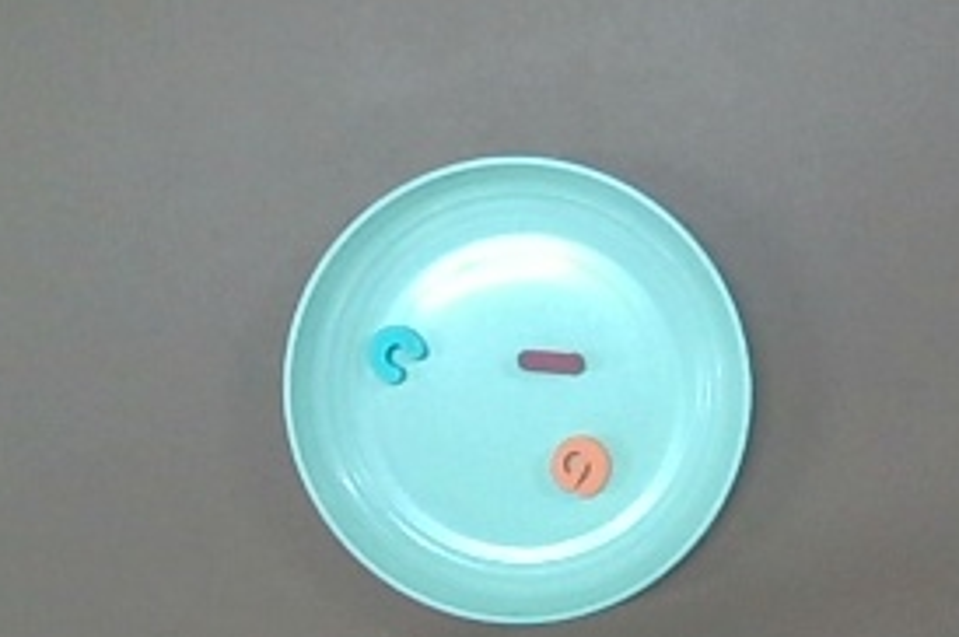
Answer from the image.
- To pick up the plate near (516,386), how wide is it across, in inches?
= 7.7
